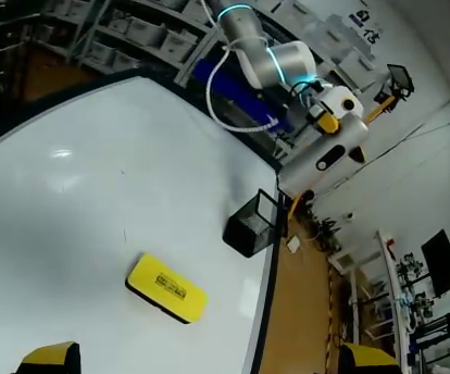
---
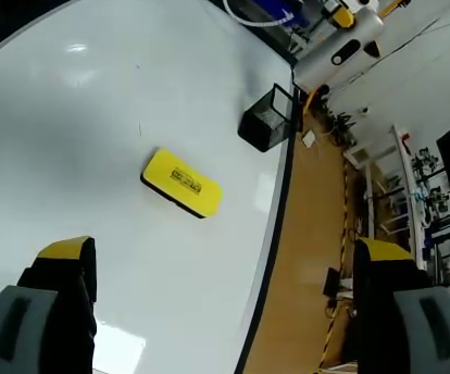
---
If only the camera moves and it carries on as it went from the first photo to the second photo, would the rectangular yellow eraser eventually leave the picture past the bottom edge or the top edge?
the top edge
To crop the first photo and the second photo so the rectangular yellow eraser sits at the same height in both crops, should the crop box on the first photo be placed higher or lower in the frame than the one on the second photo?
lower
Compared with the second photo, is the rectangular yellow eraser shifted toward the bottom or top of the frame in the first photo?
bottom
